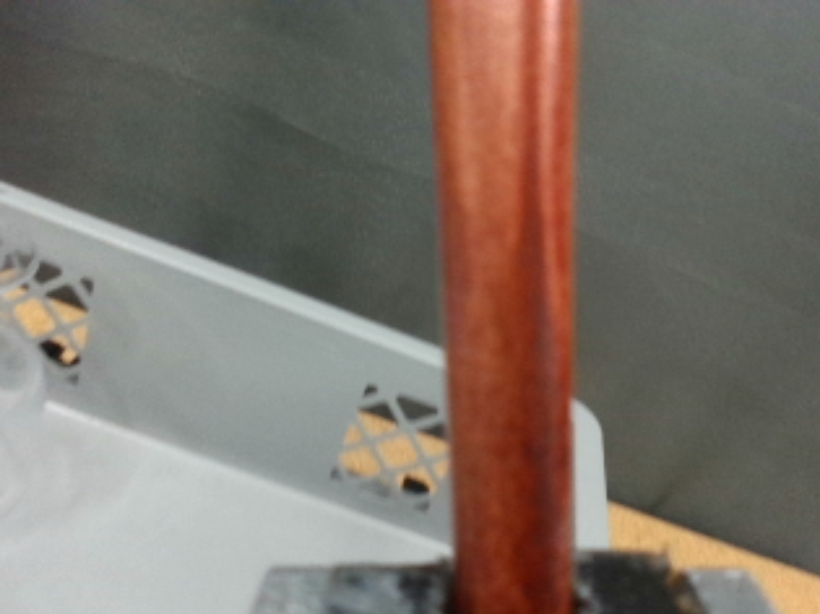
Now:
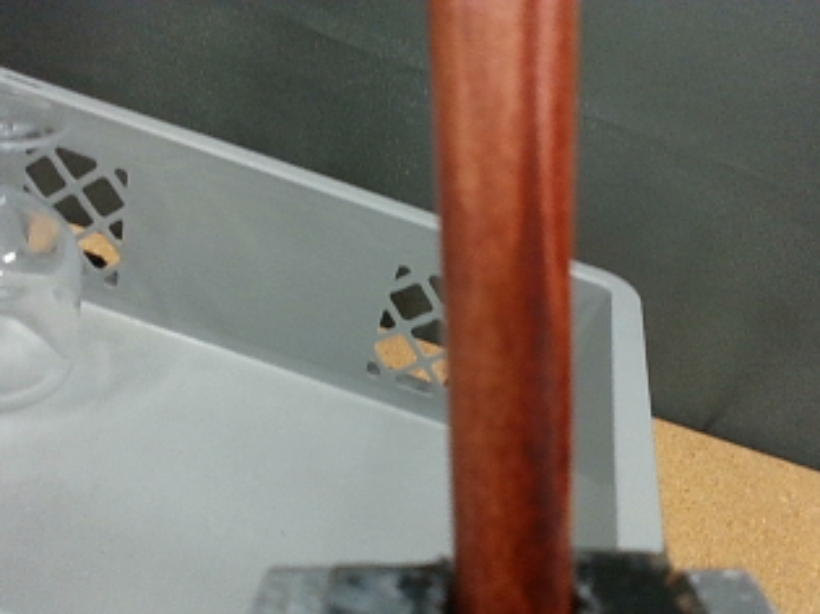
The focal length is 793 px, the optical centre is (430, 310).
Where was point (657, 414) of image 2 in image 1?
[611, 498]
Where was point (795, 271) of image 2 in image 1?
[744, 373]
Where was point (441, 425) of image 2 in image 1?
[402, 532]
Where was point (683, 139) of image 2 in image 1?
[643, 246]
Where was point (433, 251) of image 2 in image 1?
[401, 372]
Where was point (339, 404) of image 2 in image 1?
[301, 512]
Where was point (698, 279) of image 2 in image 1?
[653, 375]
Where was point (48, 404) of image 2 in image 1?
[6, 524]
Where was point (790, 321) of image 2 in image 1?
[737, 417]
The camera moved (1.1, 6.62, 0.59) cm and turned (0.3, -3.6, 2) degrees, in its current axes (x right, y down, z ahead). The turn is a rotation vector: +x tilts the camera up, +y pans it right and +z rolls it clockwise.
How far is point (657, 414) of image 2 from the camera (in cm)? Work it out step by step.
Match in image 1: (611, 498)
Lens distortion: small
Without the rotation = (611, 498) rotated by (-0.3, 3.6, -2) degrees = (671, 498)
Shift in y = 498 - 414 = 84 px
Pixels from centre = 498 - 310 = 188 px
Depth = (focal length * move down - pixels from centre * move ahead) / shift = (793 * 6.62 - 188 * 0.59) / 84 = (5249.66 - 110.92) / 84 = 5138.74 / 84 = 61.2 cm
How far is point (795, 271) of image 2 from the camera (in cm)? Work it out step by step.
Match in image 1: (744, 373)
Lens distortion: small
Without the rotation = (744, 373) rotated by (-0.3, 3.6, -2) degrees = (805, 367)
Shift in y = 367 - 271 = 96 px
Pixels from centre = 367 - 310 = 57 px
Depth = (focal length * move down - pixels from centre * move ahead) / shift = (793 * 6.62 - 57 * 0.59) / 96 = (5249.66 - 33.63) / 96 = 5216.03 / 96 = 54.3 cm
